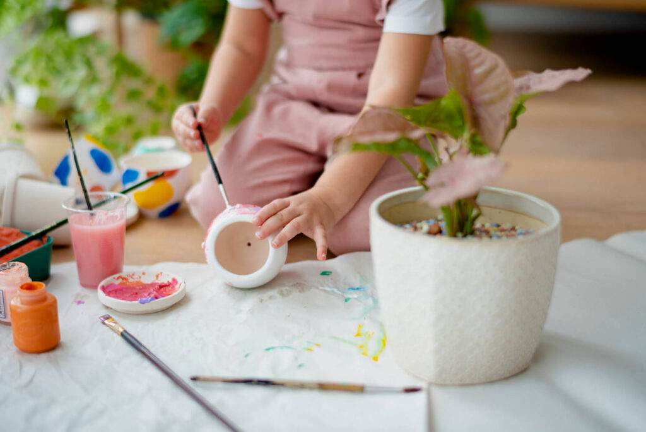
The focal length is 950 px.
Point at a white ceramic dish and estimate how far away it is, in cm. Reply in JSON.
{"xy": [135, 304], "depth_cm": 88.6}
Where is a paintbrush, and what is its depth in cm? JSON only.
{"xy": [311, 385], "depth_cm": 78.0}
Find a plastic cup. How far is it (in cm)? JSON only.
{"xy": [98, 235], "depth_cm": 92.8}
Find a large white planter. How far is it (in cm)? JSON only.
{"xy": [463, 288], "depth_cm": 73.1}
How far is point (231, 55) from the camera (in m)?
1.165
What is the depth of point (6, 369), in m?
0.808
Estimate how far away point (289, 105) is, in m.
1.159
